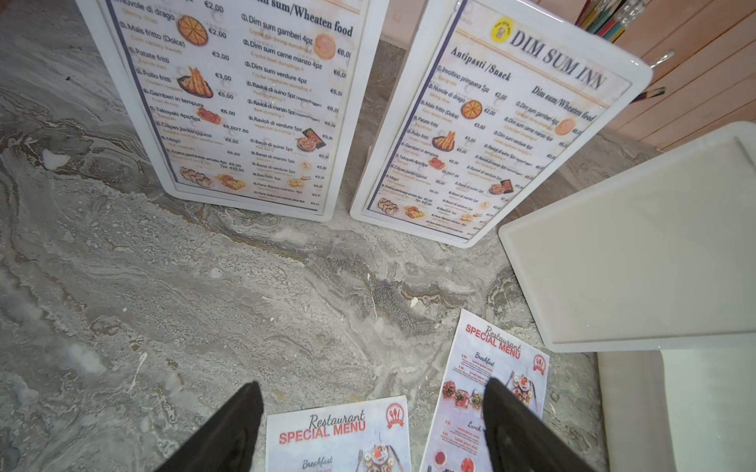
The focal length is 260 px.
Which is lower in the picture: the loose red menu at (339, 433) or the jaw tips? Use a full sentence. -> The loose red menu at (339, 433) is lower in the picture.
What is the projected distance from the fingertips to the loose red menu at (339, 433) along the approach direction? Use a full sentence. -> Looking down the gripper's axis, the fingertips are behind the loose red menu at (339, 433) by 3.4 inches.
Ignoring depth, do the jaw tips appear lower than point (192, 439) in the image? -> No.
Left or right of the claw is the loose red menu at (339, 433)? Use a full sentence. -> Relative to the gripper, the loose red menu at (339, 433) is on the left.
